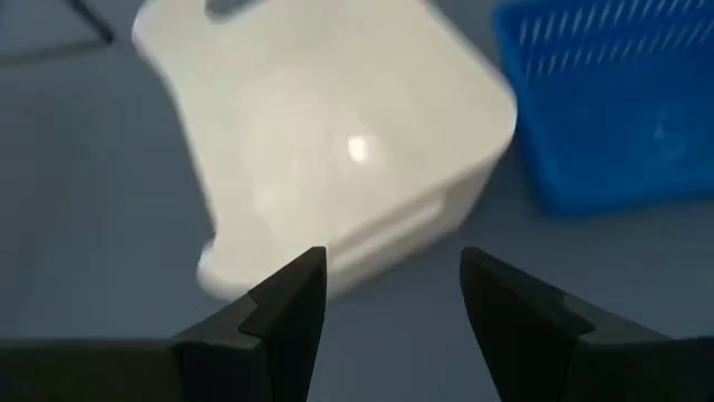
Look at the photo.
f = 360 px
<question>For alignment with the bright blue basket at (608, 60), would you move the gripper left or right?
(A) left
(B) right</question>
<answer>(B) right</answer>
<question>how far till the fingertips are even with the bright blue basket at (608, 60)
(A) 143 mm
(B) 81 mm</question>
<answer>(A) 143 mm</answer>
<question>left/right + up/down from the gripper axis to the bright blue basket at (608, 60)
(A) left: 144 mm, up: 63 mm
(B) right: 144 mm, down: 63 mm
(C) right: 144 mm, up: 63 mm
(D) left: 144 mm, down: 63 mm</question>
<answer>(C) right: 144 mm, up: 63 mm</answer>
